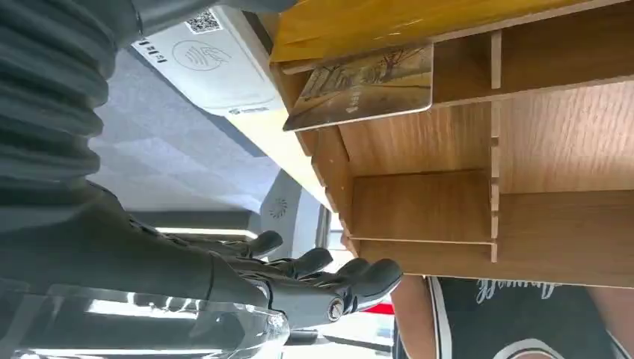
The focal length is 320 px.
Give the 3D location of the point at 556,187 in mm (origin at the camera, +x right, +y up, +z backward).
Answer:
(165, -4, -222)

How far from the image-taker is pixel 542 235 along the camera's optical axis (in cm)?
21.6

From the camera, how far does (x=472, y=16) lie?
126 mm

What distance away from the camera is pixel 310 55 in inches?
6.25

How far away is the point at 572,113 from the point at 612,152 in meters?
0.041

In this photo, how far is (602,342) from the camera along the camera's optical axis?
565 millimetres

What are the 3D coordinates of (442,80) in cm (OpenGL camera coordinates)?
(6.0, 4.9, -15.5)

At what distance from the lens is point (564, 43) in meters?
0.138

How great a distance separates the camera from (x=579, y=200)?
0.217m

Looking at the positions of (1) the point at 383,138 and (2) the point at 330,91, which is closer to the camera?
(2) the point at 330,91

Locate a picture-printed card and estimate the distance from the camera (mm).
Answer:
(363, 87), 127 mm

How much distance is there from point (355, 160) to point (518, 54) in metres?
0.130

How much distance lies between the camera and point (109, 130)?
210.2 centimetres

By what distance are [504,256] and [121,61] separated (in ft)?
5.711

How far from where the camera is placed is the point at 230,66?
231mm

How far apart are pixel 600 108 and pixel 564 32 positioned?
65 mm

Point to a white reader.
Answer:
(208, 57)

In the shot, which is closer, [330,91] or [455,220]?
[330,91]

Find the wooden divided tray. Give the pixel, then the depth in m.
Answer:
[419,209], 0.231 m
